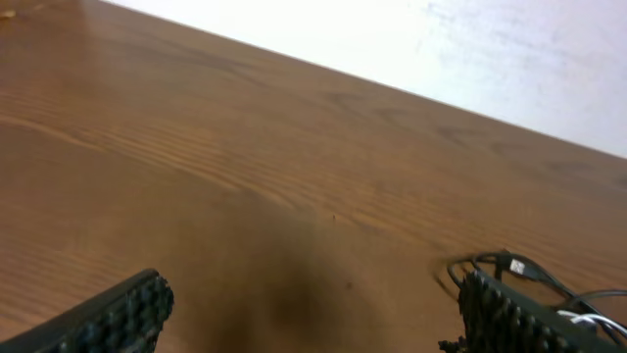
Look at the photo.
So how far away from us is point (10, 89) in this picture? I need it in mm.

382 millimetres

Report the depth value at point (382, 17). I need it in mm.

527 millimetres

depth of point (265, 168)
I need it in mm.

383 millimetres

